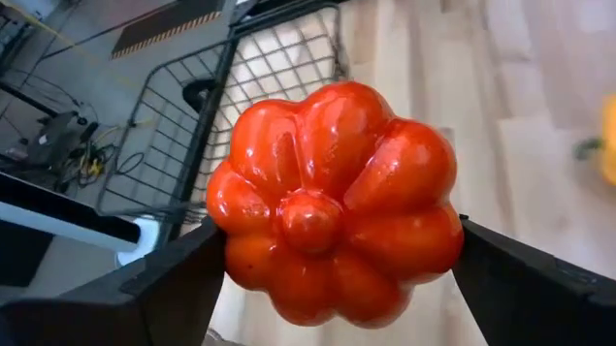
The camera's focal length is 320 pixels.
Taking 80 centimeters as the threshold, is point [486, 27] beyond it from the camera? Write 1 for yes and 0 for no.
0
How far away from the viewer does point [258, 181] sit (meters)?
0.091 meters.
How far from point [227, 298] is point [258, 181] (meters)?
0.320 meters.
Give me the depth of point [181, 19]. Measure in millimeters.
2968 millimeters.
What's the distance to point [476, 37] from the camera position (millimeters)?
378 millimeters.
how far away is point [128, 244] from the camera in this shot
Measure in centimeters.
169.0 centimeters.
